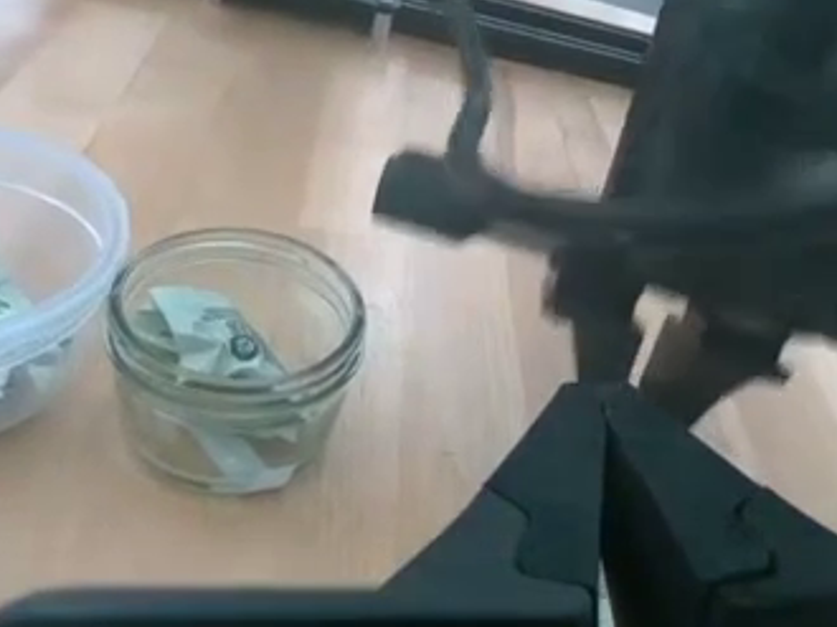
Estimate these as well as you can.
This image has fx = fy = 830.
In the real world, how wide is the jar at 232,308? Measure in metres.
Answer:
0.064m.
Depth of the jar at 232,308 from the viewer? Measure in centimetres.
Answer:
24.1cm.
